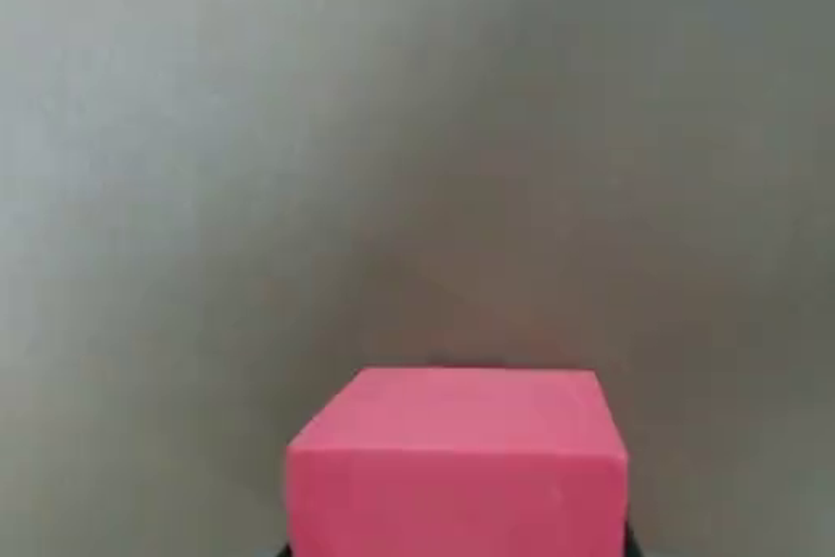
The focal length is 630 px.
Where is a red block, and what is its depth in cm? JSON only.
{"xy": [457, 496], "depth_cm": 10.2}
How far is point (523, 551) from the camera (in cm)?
10.3
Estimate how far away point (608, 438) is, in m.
0.110
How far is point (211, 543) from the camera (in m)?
0.180
